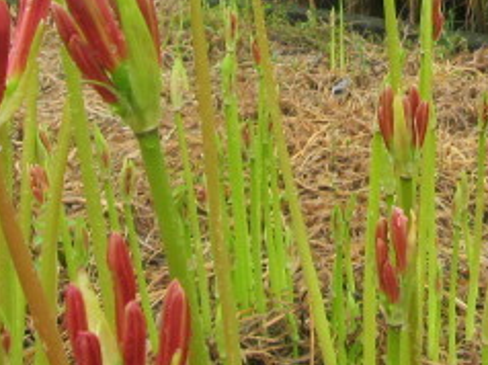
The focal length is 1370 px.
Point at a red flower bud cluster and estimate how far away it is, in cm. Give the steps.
Pixel: (394, 251)
Edge pixels: (390, 300), (396, 208)
Size in pixels = sqrt((396 - 390)^2 + (300 - 208)^2) = 92 px
Actual size ≈ 5.0 cm
Distance from the camera = focal length * actual size / size in pixels = 1370 * 5.0 / 92 = 74.5 cm
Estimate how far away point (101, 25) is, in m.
0.633
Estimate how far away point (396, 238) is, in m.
0.731
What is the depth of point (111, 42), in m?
0.637
